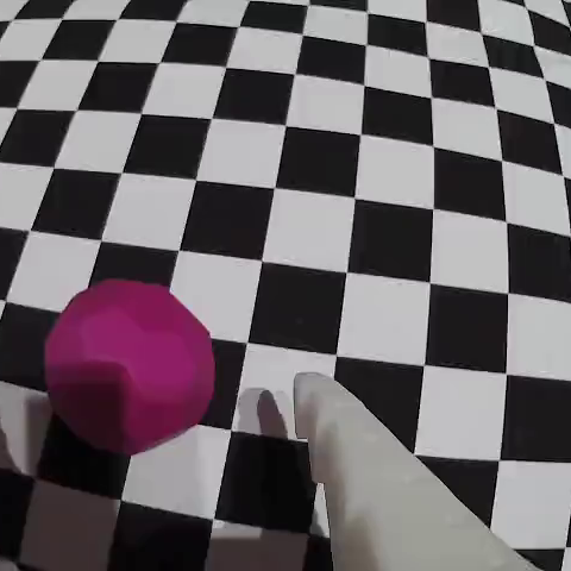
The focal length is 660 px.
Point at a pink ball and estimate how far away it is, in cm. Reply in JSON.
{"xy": [127, 351], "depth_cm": 11.2}
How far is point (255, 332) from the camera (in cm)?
14.6
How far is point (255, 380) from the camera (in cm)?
14.1
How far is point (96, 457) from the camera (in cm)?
13.4
